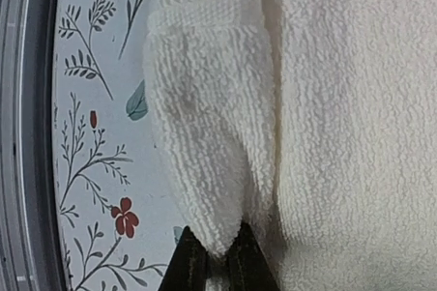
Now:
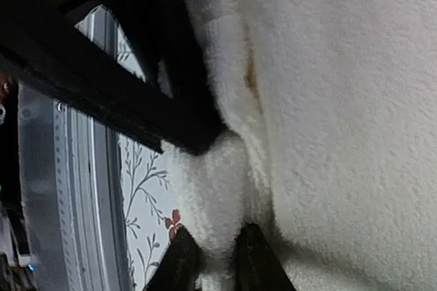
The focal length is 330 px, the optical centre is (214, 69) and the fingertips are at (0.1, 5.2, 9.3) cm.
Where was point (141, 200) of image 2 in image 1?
[81, 187]
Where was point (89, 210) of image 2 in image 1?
[12, 195]
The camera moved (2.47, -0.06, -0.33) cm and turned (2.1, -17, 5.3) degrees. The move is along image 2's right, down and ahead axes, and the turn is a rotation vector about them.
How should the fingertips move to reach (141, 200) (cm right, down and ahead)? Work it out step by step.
In image 1: (81, 187)
Lens distortion: too large to triangulate
Depth by eye ≈ 16.6 cm
Right of the camera ≈ -3.9 cm
Down from the camera ≈ 7.1 cm
Offset = (right, down, depth) - fingertips = (-3.9, 7.1, 16.6) - (0.1, 5.2, 9.3) = (-4.0, 1.9, 7.3) cm
Between the fingers? no
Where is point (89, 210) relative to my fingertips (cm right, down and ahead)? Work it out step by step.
In image 1: (12, 195)
Lens distortion: too large to triangulate
Depth by eye ≈ 23.3 cm
Right of the camera ≈ -9.9 cm
Down from the camera ≈ 11.2 cm
Offset = (right, down, depth) - fingertips = (-9.9, 11.2, 23.3) - (0.1, 5.2, 9.3) = (-10.0, 6.0, 14.0) cm
Between the fingers? no
